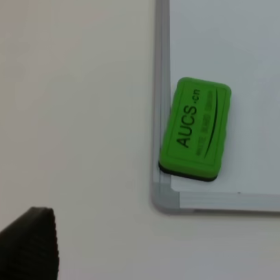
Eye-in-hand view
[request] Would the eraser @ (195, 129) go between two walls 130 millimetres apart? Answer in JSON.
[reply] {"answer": true}
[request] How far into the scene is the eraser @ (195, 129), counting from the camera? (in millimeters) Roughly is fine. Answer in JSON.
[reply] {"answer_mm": 407}
